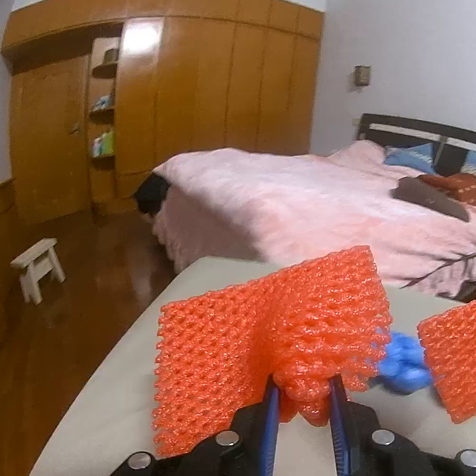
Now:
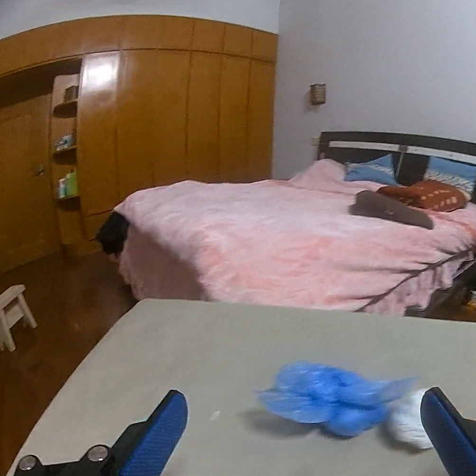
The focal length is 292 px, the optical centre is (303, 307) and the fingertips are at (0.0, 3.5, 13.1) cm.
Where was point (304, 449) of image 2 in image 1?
[370, 401]
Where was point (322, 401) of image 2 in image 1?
[390, 359]
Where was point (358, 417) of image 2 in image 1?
[419, 376]
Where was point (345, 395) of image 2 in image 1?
[409, 356]
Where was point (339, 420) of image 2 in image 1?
[404, 376]
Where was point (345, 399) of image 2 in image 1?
[409, 359]
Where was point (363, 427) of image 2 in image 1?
[419, 385]
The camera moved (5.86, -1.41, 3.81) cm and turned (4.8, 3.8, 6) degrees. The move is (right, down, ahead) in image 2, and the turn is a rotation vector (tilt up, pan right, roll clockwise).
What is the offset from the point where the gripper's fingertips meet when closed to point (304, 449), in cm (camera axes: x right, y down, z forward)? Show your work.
Match in image 1: (370, 401)
Lens distortion: too large to triangulate
Estimated depth ≈ 23.0 cm
Right of the camera ≈ 0.1 cm
Down from the camera ≈ 12.2 cm
Offset = (right, down, depth) - fingertips = (0.1, 12.2, 23.0) - (0.0, 3.5, 13.1) = (0.1, 8.7, 9.9) cm
Is that point where the fingertips would close? no
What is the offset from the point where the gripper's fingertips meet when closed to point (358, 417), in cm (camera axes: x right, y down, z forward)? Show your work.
Match in image 1: (419, 376)
Lens distortion: too large to triangulate
Estimated depth ≈ 23.0 cm
Right of the camera ≈ 4.6 cm
Down from the camera ≈ 9.2 cm
Offset = (right, down, depth) - fingertips = (4.6, 9.2, 23.0) - (0.0, 3.5, 13.1) = (4.6, 5.7, 9.9) cm
Is that point where the fingertips would close? no
